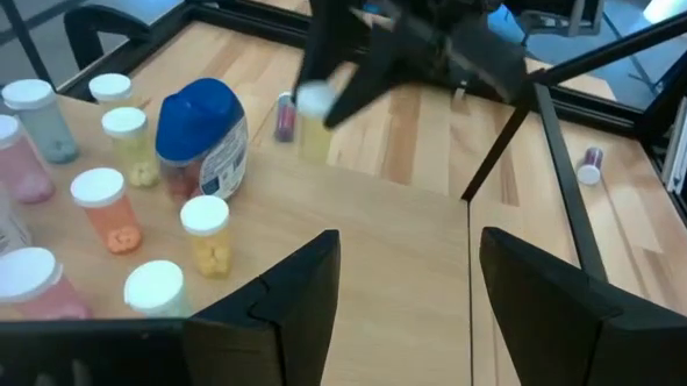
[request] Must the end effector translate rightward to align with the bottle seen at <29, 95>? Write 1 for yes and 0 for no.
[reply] 0
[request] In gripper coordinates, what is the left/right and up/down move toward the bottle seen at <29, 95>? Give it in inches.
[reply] To center the bottle seen at <29, 95> on the tool axis, the gripper moves 9.7 in left and 0.9 in up.
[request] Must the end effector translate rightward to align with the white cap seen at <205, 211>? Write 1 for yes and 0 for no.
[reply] 0
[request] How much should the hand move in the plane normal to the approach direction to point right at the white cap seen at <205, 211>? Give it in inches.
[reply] The gripper should go 4.4 in left and 1.5 in down.
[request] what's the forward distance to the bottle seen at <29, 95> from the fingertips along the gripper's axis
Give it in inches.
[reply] Looks like 6.3 in.
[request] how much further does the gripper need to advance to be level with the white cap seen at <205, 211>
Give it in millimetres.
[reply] 105 mm.
